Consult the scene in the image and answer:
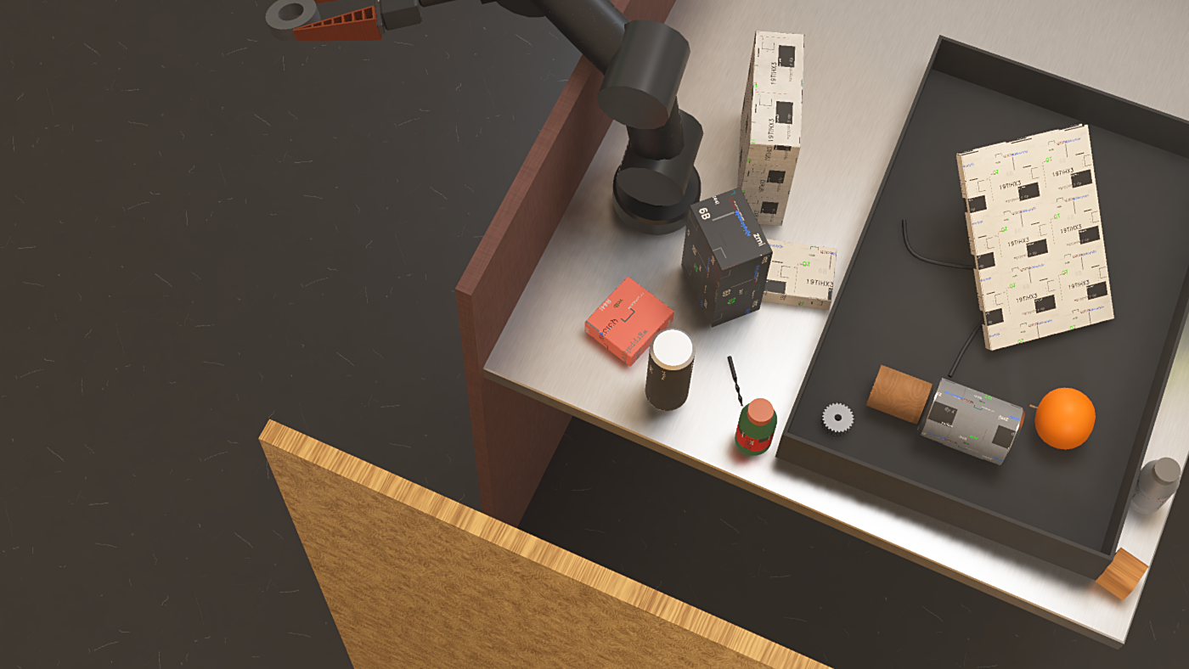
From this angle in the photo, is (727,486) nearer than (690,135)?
No

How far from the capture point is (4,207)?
320.3cm

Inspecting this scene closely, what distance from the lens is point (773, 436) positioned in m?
2.189

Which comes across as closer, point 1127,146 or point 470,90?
point 1127,146

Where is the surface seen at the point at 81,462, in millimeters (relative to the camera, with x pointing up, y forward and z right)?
(-210, 3011, -843)

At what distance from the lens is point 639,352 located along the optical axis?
2241 millimetres

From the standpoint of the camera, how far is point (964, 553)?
7.087ft

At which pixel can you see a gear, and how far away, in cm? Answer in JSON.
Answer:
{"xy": [839, 414], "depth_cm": 221.3}

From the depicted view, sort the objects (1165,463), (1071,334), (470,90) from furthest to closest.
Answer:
(470,90), (1071,334), (1165,463)

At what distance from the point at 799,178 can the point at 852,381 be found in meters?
0.290

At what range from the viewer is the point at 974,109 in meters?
2.409

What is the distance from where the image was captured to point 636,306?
2.255m

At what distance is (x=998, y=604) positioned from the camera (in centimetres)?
293.8

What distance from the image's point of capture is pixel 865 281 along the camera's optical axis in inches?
90.65

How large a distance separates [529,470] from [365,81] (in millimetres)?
868

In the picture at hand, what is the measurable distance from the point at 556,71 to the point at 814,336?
1.216 meters

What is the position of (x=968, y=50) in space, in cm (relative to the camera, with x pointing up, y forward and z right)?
(36.7, 236.8, 48.3)

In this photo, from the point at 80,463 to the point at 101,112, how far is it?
2.201ft
